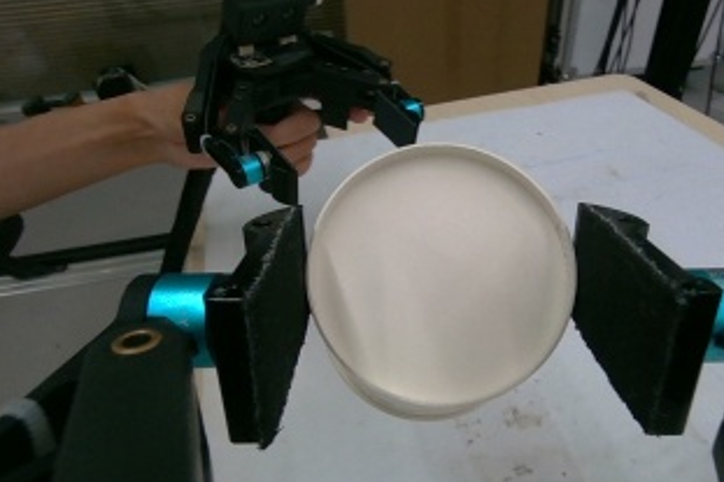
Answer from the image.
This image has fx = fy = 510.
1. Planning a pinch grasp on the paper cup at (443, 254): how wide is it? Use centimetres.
approximately 5.4 centimeters
